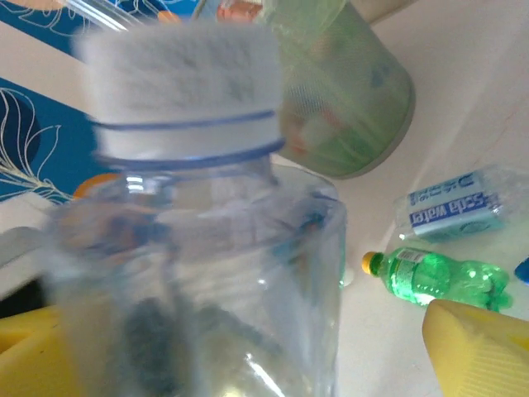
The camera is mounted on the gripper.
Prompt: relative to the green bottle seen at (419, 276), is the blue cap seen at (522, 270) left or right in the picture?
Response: Right.

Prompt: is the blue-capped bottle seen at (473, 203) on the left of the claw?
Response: Nope.

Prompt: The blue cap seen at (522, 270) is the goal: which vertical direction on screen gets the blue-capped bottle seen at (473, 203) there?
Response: Down.

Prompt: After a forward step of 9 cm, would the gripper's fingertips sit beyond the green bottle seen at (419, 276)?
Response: Nope.

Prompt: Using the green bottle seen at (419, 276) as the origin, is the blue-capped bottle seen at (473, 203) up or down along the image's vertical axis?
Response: Up.

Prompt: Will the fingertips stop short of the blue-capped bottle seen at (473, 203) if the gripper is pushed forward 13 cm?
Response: Yep.

